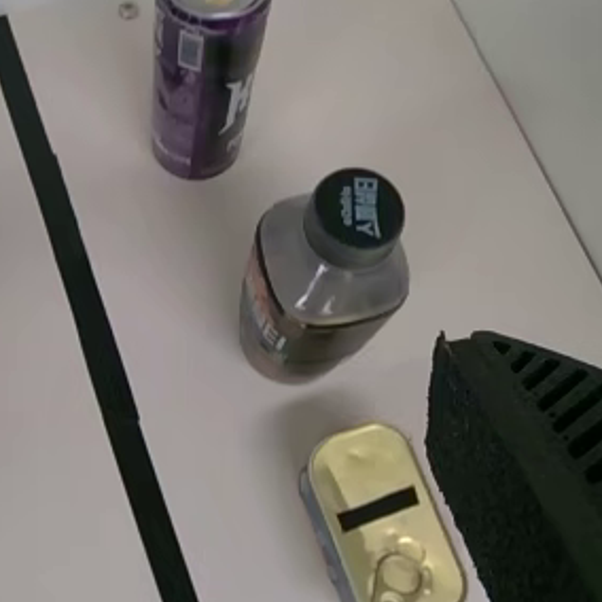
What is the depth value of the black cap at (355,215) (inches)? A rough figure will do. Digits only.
13

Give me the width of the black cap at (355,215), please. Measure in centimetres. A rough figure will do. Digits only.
4

